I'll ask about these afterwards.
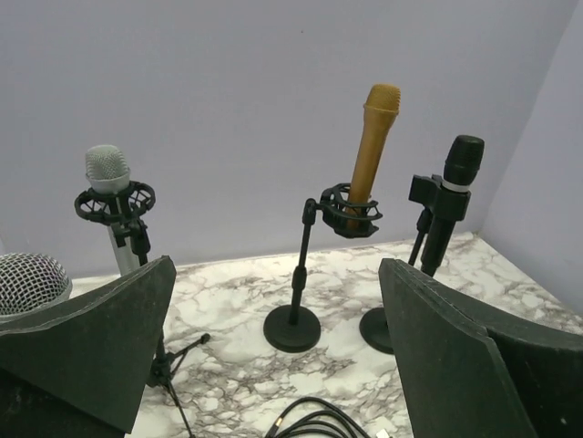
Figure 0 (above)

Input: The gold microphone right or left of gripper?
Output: right
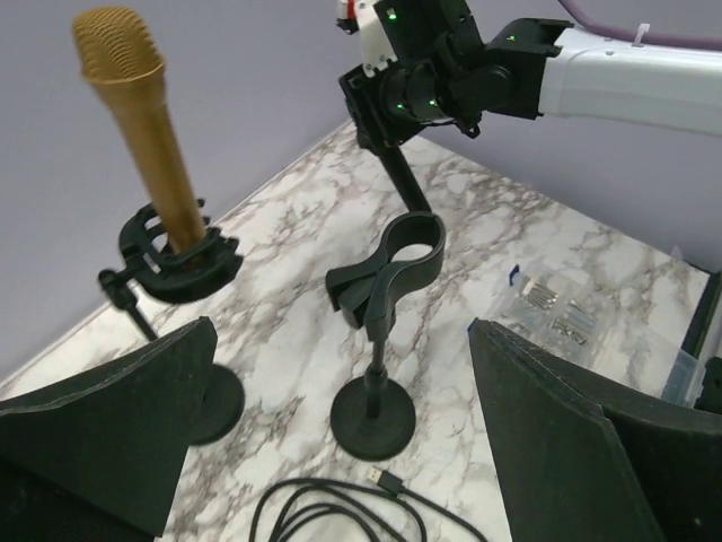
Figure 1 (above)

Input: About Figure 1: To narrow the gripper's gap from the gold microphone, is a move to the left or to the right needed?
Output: left
